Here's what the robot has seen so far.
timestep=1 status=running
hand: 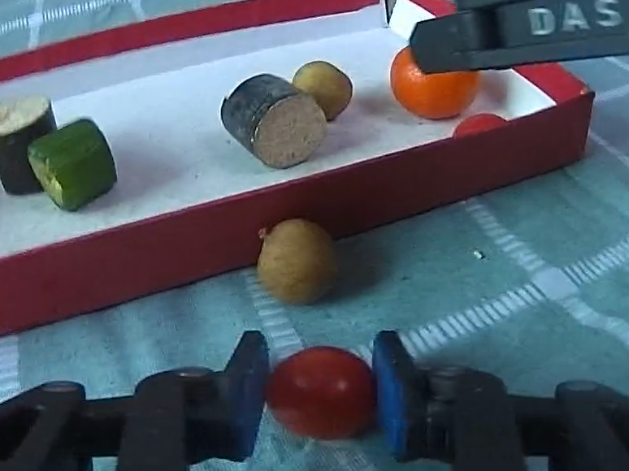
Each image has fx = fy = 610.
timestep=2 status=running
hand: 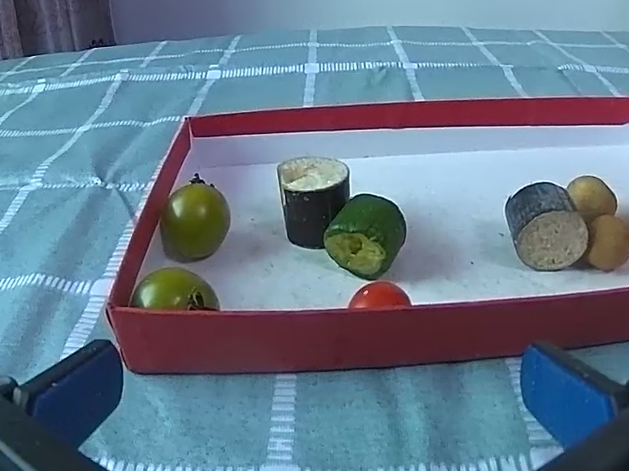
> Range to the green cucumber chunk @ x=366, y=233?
260 mm
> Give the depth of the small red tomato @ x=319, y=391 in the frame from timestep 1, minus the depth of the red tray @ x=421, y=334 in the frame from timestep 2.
-80 mm
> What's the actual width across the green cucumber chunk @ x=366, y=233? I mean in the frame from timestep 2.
32 mm
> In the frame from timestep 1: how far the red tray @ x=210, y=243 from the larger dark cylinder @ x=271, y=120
69 mm
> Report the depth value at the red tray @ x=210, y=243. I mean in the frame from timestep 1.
195 mm
